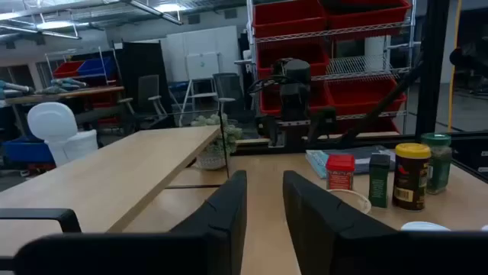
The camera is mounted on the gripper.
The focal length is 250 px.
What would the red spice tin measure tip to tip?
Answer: about 0.062 m
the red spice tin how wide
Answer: about 0.044 m
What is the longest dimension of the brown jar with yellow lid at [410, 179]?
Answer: about 0.110 m
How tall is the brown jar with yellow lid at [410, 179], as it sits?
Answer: about 0.107 m
